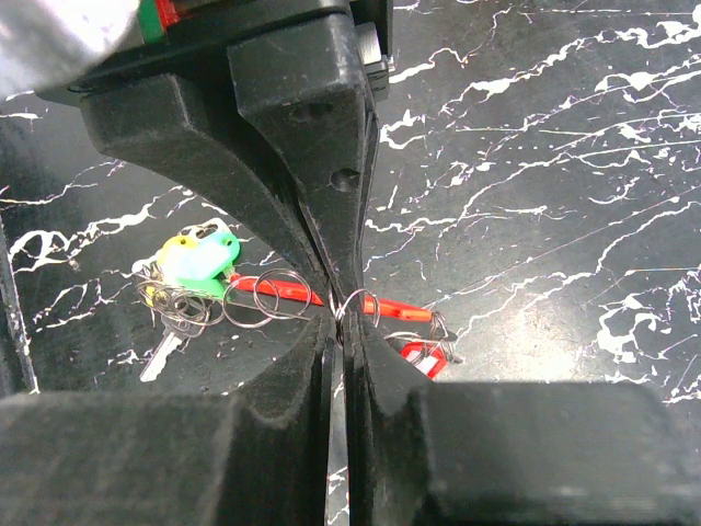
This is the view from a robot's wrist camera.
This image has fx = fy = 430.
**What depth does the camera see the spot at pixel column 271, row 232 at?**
13 centimeters

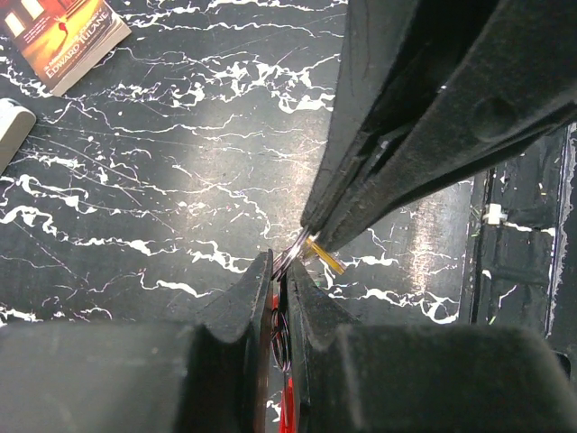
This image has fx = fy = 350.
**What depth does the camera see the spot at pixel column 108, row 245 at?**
41 centimeters

